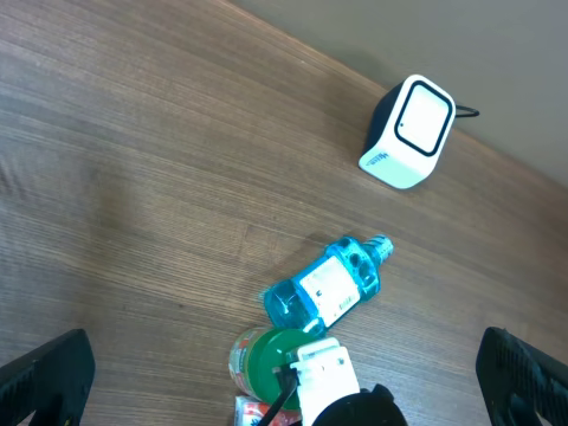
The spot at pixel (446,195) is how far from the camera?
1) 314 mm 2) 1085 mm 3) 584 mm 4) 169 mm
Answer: 3
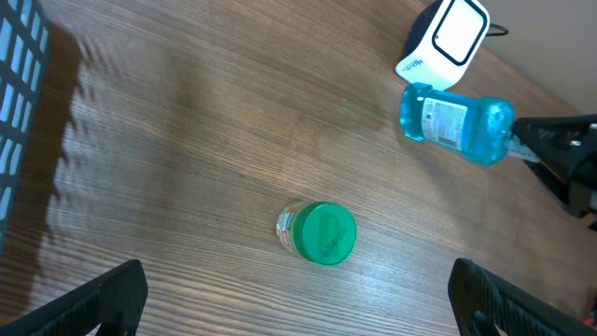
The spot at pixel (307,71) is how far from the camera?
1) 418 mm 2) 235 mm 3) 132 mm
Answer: 1
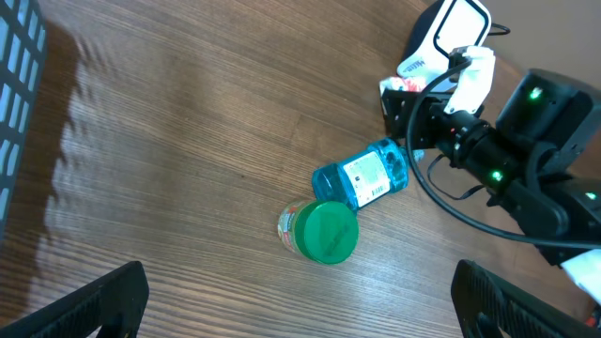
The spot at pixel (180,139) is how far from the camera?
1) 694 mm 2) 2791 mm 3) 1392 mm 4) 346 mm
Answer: 4
